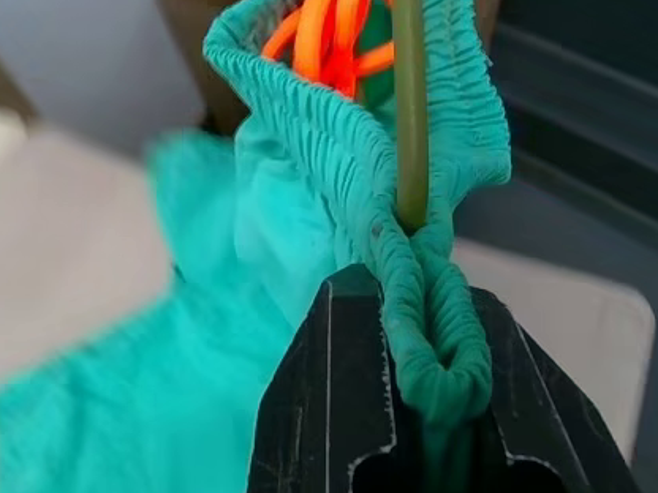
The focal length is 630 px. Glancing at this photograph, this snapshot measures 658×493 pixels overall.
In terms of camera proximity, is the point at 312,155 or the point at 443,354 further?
the point at 312,155

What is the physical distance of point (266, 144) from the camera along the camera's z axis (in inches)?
5.45

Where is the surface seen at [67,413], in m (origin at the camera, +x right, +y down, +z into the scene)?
(-0.126, 0.080, 0.305)

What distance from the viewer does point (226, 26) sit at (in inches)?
5.36

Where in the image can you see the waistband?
(429,338)

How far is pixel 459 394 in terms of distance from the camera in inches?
2.47

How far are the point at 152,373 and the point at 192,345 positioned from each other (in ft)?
0.080

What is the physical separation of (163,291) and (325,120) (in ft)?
0.831

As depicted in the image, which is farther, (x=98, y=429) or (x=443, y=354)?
(x=98, y=429)

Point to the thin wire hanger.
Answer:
(400,38)

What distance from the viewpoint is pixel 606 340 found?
1.002 ft

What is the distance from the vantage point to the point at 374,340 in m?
0.069

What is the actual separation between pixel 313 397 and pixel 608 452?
0.097 ft

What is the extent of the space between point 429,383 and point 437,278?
18mm

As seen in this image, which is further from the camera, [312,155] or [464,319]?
[312,155]

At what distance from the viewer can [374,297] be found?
7.5 centimetres

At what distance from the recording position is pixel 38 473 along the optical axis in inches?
11.60

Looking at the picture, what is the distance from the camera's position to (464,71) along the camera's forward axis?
0.125 metres

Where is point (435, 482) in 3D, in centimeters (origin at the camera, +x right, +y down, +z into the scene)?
(1.1, 2.4, 6.4)
